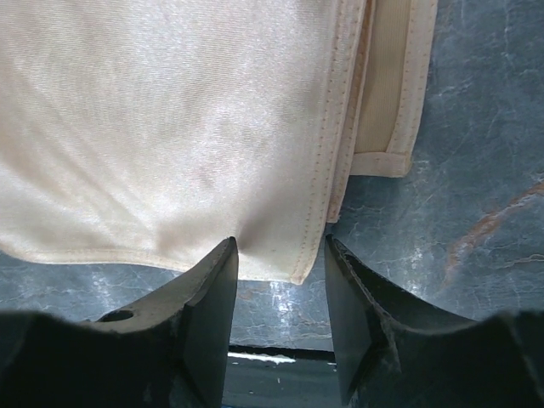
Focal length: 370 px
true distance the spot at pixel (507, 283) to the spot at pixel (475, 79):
8.8 cm
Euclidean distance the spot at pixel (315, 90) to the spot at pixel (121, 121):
7.7 cm
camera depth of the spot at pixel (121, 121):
14.4 cm
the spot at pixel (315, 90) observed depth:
12.0 cm
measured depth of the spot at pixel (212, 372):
9.4 cm
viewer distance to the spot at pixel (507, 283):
14.8 cm
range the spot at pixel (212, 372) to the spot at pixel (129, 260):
10.9 cm
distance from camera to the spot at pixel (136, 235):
17.6 cm
